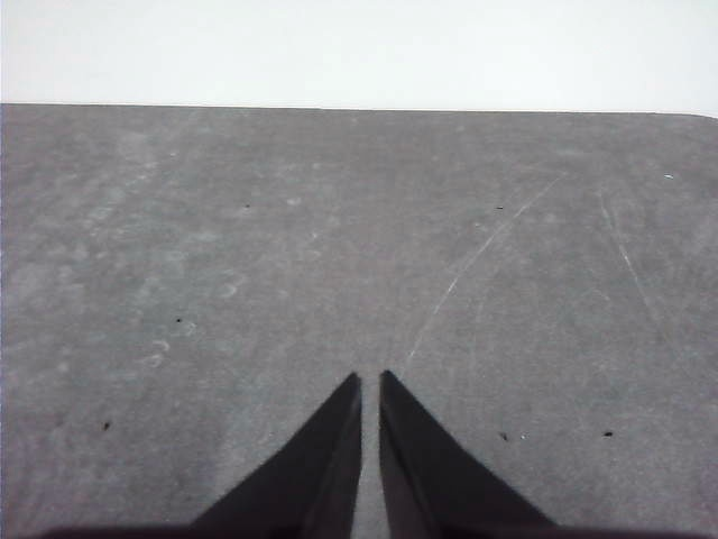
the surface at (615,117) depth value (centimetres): 68.6
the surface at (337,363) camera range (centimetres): 29.1
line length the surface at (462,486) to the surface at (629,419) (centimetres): 23.0
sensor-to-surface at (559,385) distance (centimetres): 28.2
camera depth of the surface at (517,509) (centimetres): 7.0
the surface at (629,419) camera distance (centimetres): 26.4
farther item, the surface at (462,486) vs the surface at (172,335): surface at (172,335)
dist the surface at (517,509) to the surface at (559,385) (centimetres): 23.1
